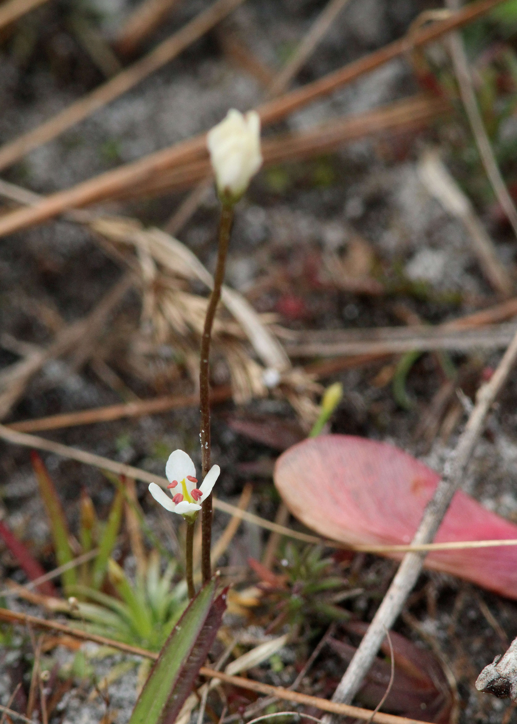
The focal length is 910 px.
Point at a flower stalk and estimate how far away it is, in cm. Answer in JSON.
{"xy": [232, 188], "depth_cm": 8.2}
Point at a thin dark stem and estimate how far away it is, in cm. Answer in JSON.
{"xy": [205, 380], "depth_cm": 9.0}
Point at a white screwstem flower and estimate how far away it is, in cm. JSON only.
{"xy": [234, 153], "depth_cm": 8.1}
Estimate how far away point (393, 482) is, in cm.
10.8
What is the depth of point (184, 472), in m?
0.091
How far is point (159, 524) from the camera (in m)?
0.125
